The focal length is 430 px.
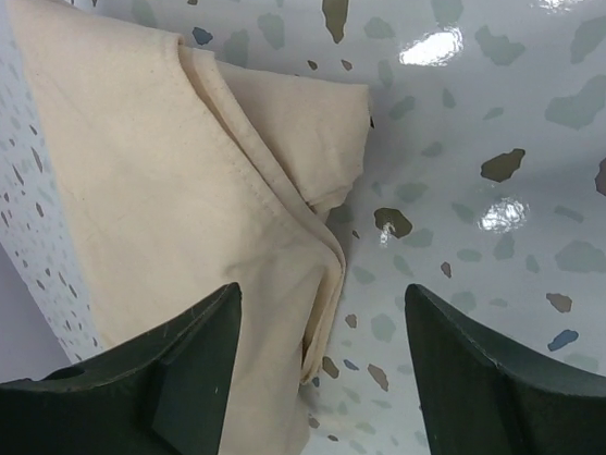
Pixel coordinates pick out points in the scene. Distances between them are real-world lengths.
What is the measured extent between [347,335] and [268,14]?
0.19 m

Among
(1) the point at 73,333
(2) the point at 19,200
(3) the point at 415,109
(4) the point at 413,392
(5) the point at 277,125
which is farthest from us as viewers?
(1) the point at 73,333

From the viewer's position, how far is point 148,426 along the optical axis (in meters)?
0.07

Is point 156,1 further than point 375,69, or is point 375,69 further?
point 156,1

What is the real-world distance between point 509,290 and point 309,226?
97 mm

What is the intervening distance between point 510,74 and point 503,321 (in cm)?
11.2

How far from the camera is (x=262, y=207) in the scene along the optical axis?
168 mm

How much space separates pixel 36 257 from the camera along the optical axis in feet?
1.94

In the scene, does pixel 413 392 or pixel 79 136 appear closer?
pixel 79 136

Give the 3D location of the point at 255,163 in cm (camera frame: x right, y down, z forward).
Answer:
(-1.8, -2.4, 16.2)

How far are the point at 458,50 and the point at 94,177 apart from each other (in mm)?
196

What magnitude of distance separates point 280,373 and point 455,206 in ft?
0.44

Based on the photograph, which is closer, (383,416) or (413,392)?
(413,392)

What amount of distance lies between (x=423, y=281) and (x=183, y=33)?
196mm

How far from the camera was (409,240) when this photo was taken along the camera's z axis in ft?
0.70

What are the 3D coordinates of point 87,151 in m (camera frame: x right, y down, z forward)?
(-0.113, -0.039, 0.231)

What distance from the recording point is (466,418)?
8.3cm

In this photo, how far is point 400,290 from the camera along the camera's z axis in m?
0.23

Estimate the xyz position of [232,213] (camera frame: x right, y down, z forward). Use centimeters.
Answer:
(-2.8, -0.5, 17.4)

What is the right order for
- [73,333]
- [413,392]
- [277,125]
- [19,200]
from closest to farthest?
[277,125] → [413,392] → [19,200] → [73,333]

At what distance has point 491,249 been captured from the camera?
18.9cm

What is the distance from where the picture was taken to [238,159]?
0.16 meters

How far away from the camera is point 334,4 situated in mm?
192
